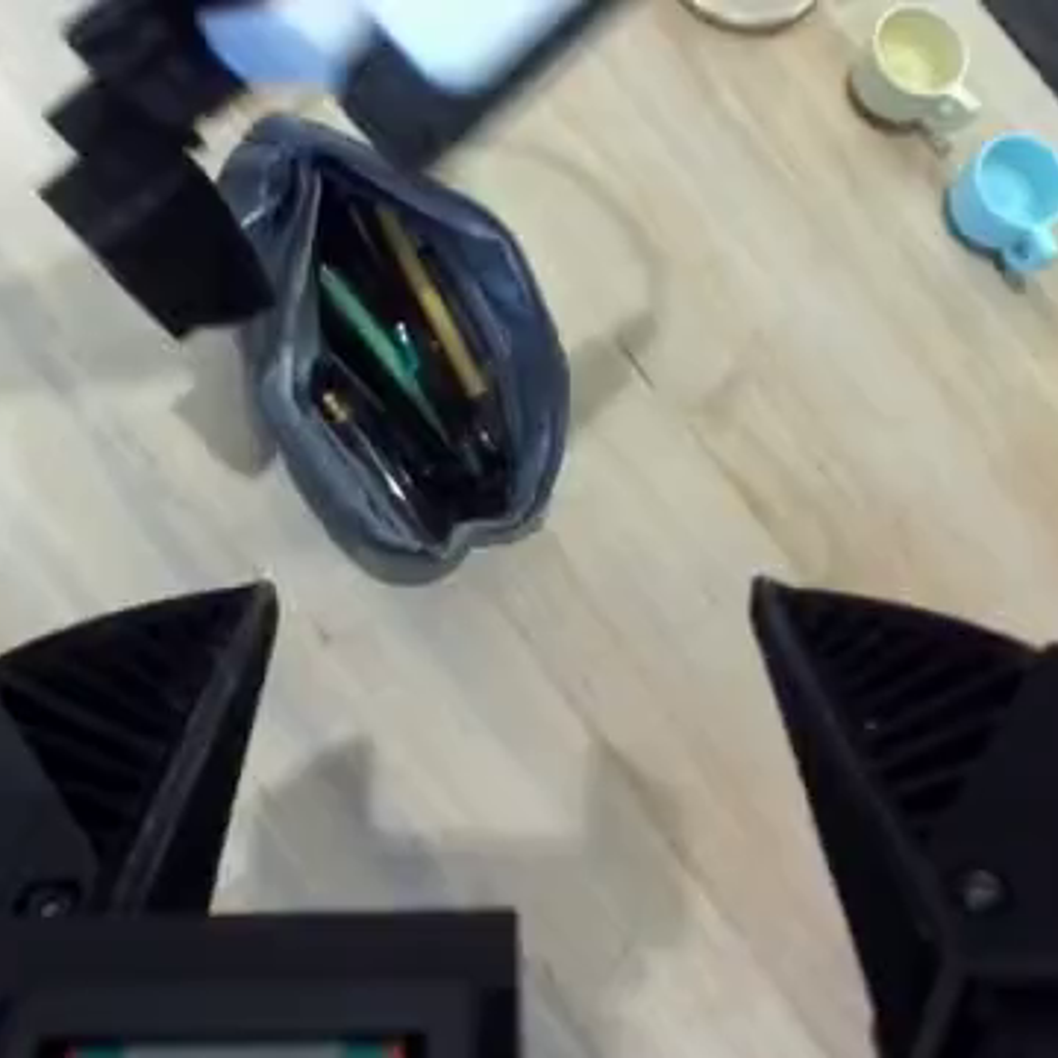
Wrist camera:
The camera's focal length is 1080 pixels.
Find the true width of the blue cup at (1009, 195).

Approximately 5.9 cm.

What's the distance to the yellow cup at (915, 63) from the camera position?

About 59.6 cm.

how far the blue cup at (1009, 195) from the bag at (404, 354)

Around 35.1 cm, point to point.

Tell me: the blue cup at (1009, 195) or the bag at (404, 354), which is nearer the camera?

Pretty sure it's the bag.

